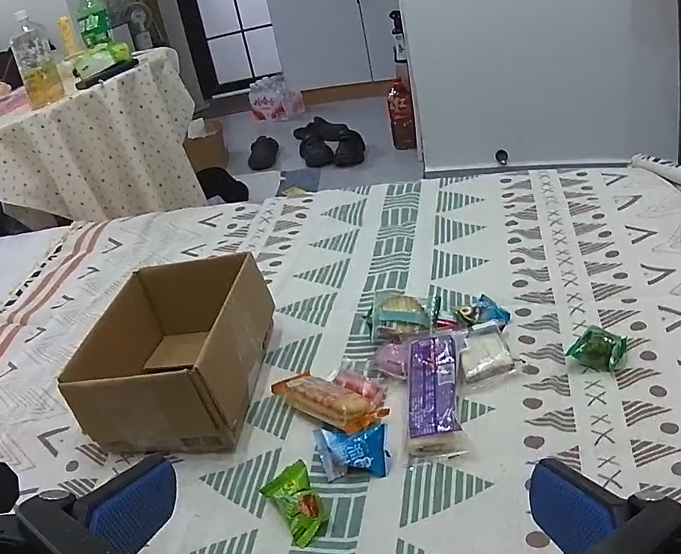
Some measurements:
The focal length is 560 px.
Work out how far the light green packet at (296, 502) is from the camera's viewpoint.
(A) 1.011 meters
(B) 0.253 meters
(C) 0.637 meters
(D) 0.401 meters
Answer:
(D)
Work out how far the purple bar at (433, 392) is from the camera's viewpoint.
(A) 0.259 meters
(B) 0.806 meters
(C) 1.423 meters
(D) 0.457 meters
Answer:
(D)
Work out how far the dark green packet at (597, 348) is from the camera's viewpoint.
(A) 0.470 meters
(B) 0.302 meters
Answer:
(A)
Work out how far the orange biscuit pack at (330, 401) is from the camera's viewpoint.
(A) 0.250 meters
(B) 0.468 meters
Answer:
(B)
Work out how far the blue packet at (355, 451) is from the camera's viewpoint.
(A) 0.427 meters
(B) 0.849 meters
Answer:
(A)
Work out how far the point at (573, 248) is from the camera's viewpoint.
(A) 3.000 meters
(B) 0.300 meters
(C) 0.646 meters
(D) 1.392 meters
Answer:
(C)
